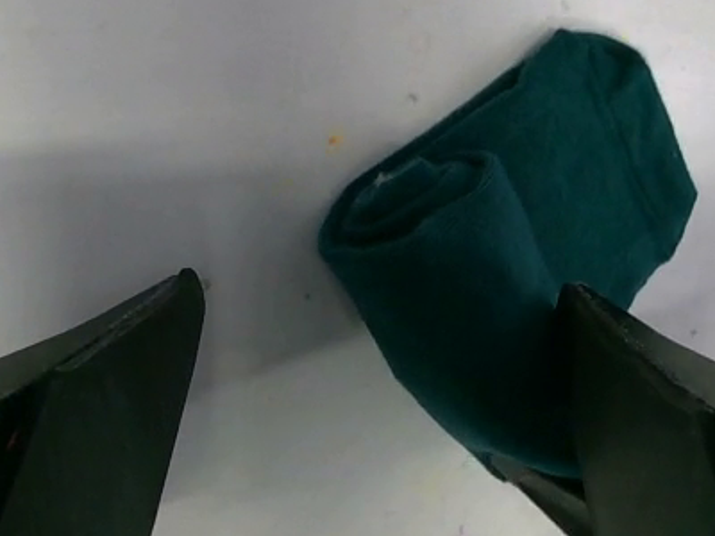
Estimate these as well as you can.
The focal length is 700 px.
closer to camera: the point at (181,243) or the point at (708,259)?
point at (181,243)
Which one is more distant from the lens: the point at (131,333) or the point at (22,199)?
point at (22,199)
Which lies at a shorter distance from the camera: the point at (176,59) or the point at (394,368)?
point at (176,59)
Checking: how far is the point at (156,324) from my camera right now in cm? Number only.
12.6
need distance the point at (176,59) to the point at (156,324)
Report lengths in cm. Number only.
5.3
